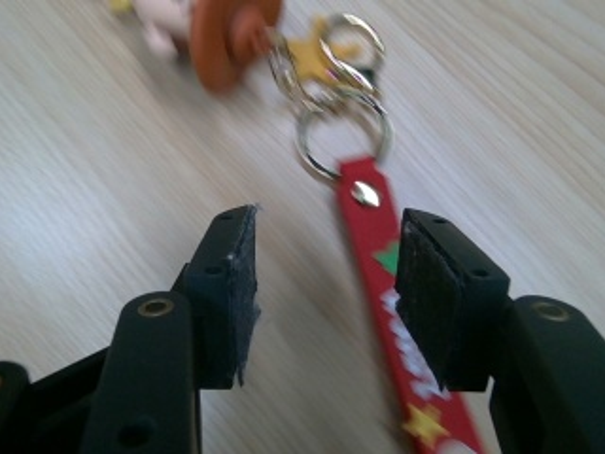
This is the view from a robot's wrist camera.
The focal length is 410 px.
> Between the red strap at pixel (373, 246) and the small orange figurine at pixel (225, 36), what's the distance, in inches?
3.0 in
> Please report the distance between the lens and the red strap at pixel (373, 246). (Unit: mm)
128 mm
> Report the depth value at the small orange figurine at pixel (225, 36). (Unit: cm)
12.1 cm
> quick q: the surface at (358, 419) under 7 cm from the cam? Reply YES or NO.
NO
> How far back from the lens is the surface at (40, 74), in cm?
13.6 cm
